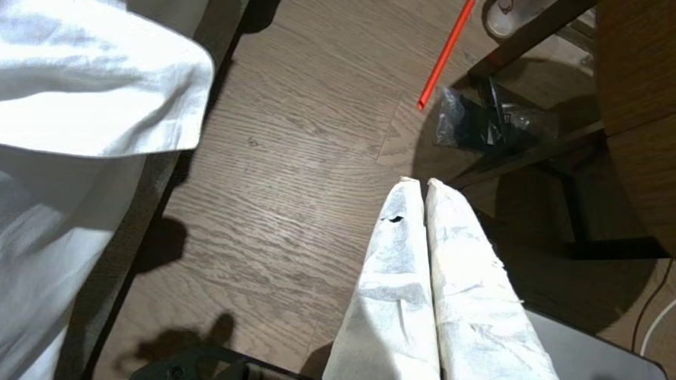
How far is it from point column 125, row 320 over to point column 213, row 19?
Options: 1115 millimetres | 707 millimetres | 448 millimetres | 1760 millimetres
448 millimetres
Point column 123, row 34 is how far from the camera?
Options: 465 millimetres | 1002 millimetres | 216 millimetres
216 millimetres
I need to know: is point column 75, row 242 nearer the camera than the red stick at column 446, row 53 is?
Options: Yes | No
Yes
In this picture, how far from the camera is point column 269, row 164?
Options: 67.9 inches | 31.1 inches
31.1 inches
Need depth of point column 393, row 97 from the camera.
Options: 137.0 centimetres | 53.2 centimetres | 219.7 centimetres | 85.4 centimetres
85.4 centimetres
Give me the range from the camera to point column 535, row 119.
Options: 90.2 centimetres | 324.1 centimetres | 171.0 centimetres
90.2 centimetres
